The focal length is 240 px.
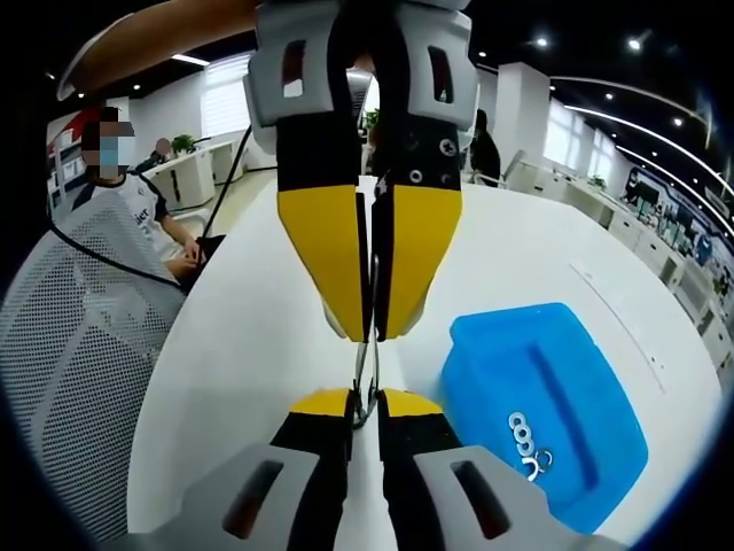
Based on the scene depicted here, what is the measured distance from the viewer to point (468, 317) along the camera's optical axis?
0.144m

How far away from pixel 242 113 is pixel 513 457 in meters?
4.919

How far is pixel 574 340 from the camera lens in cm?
14.1

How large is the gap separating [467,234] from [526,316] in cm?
24.1

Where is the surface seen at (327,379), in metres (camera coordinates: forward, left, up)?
(0.163, 0.030, -0.070)

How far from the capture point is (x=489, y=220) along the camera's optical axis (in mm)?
430

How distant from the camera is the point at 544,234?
1.360 ft

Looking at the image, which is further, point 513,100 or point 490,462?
point 513,100

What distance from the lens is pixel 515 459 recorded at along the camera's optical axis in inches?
2.89

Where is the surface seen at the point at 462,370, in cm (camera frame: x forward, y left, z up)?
(13.0, -5.5, -5.3)

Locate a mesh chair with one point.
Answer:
(69, 380)

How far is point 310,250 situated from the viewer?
6.3cm

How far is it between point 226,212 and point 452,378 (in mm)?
2932

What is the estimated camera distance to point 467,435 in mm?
119

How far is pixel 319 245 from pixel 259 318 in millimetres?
172

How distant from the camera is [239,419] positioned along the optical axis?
128 mm

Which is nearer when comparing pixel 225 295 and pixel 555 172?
pixel 225 295

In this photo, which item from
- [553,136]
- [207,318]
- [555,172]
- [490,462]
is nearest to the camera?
[490,462]
